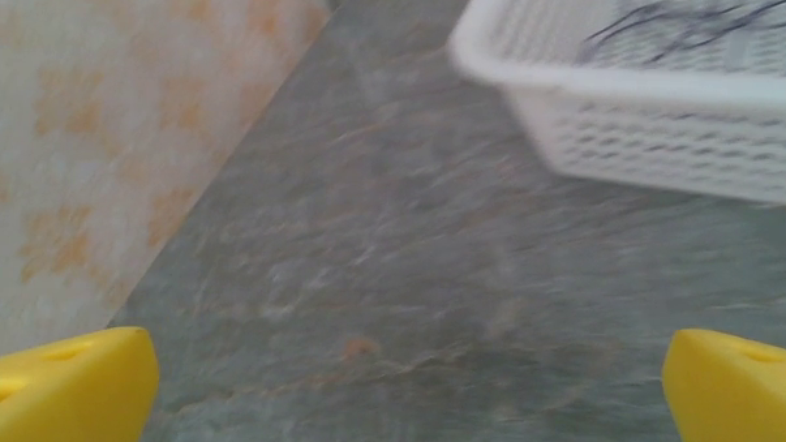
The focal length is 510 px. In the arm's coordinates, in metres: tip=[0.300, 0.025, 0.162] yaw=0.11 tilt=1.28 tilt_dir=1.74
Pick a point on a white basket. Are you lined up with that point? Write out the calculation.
White basket: pixel (700, 124)
Where the gripper would land if lowered vertically: below the picture
Gap right in the picture ≈ 0.109 m
Gap up in the picture ≈ 0.123 m
Picture right, in the arm's axes = (cos(yaw), sin(yaw)) = (cos(0.11), sin(0.11)) = (0.994, 0.110)
Picture up, in the arm's axes = (-sin(yaw), cos(yaw)) = (-0.110, 0.994)
Move = gap right × picture right + gap up × picture up = 0.109 × (0.994, 0.110) + 0.123 × (-0.110, 0.994) = (0.095, 0.134) m
Target = tip + move = (0.300, 0.025) + (0.095, 0.134) = (0.395, 0.159) m
Length of the move = √(0.095² + 0.134²) = 0.164 m
Lined up (within 0.02 m)? 0.164 ≥ 0.02, so no
